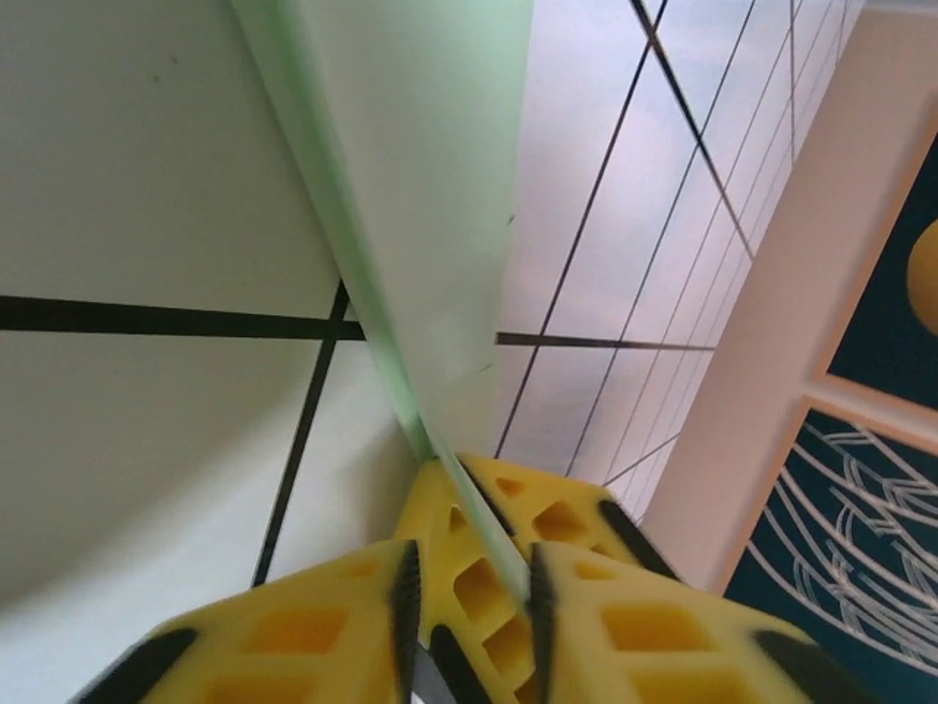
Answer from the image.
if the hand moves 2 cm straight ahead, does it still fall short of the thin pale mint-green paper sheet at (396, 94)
Yes
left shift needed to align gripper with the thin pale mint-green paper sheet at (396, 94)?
Yes
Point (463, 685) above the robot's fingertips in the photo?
No
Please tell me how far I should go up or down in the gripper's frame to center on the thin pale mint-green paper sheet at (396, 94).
6.8 cm up
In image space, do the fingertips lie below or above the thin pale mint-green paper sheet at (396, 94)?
Below
